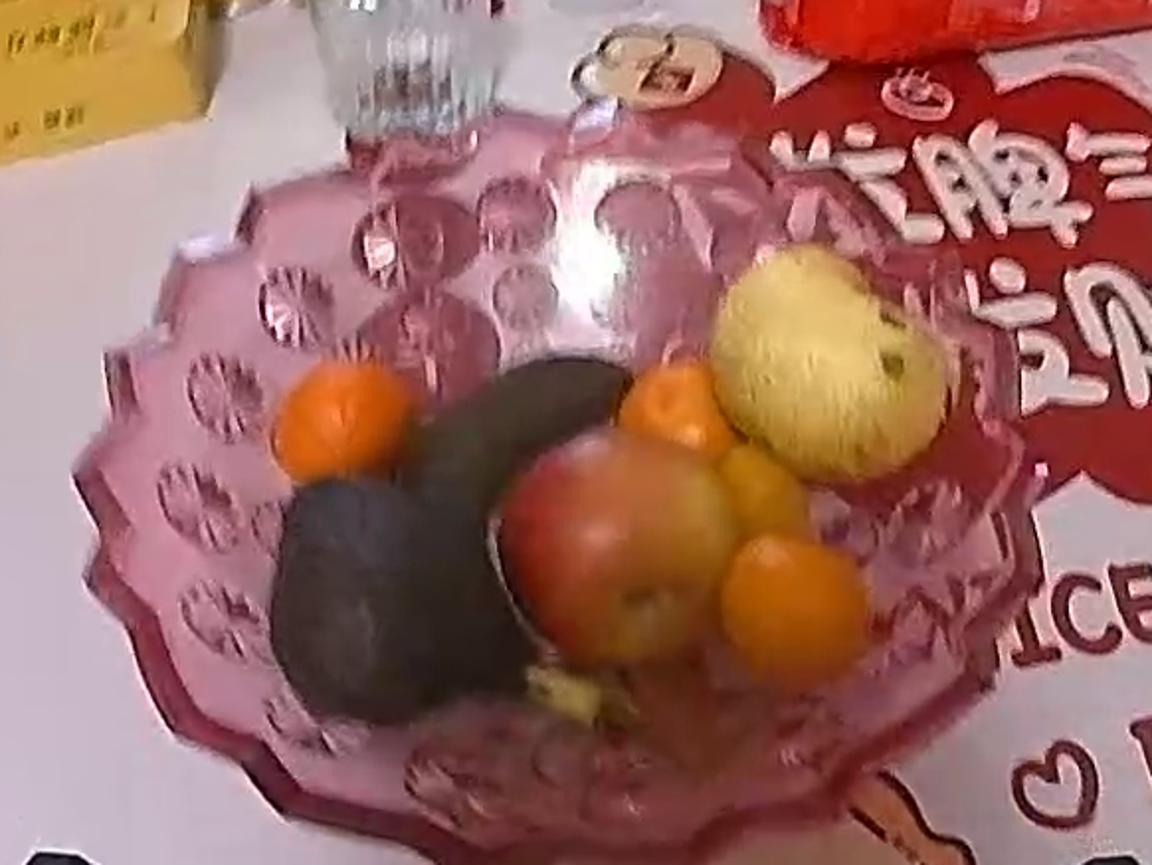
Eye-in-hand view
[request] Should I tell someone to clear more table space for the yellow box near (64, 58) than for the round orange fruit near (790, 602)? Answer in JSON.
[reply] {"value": "yes"}
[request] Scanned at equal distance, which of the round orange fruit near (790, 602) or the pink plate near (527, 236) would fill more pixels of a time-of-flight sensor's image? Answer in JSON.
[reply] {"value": "the pink plate"}
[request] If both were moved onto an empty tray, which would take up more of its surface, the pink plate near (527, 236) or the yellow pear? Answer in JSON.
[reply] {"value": "the pink plate"}
